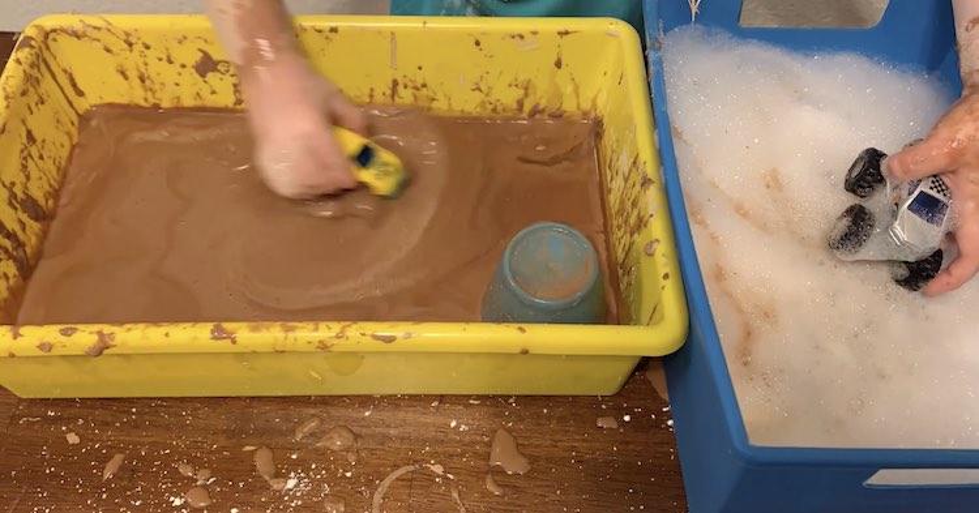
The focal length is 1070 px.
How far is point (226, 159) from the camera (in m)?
0.854
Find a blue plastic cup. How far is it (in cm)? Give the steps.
Location: (546, 279)
Opposite edges: (483, 294), (599, 269)
Size in pixels = sqrt((599 - 483)^2 + (294 - 269)^2) = 119 px
Real size ≈ 8.0 cm
Depth = focal length * real size / size in pixels = 1070 * 8.0 / 119 = 71.9 cm
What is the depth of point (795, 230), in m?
0.788
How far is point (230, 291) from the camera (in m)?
0.778
